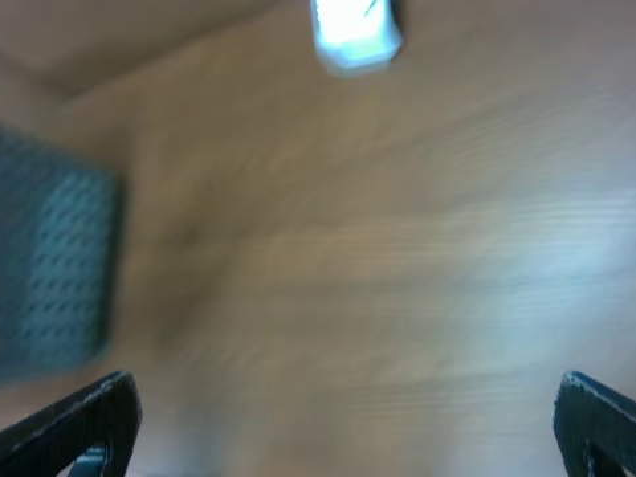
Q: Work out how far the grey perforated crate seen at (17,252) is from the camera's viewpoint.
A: 65.1 centimetres
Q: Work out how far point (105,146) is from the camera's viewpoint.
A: 89.4 centimetres
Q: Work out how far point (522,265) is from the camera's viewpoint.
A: 42.3 centimetres
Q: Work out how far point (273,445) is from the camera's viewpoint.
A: 55.1 centimetres
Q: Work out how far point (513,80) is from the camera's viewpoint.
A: 46.1 centimetres
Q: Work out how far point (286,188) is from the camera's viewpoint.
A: 61.1 centimetres
